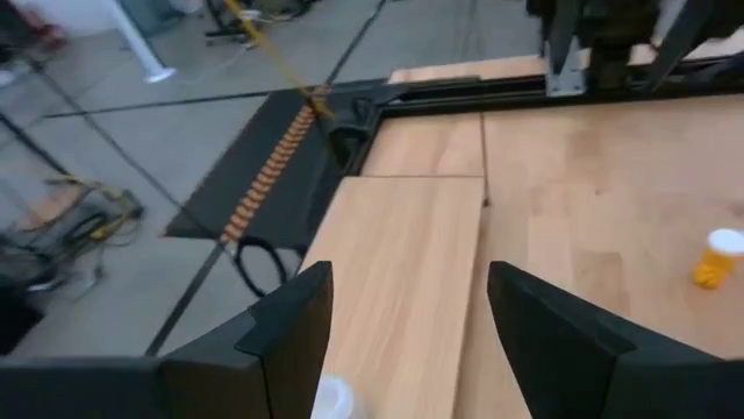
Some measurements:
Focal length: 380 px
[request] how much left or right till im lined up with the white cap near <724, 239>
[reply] 28.9 cm right
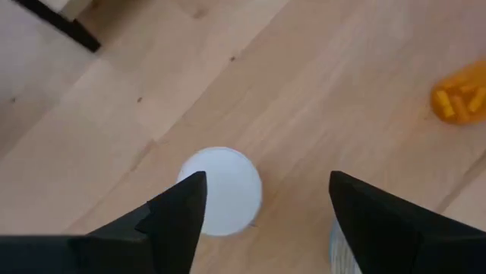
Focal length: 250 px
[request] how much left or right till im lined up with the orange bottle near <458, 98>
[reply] 14.5 cm right
